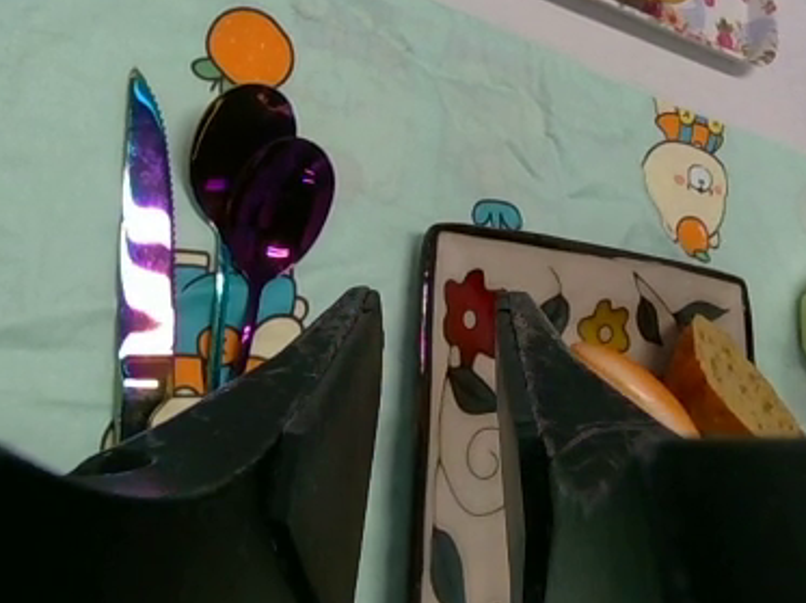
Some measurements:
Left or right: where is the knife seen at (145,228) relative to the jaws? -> Left.
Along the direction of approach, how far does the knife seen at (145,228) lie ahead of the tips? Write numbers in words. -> Four inches.
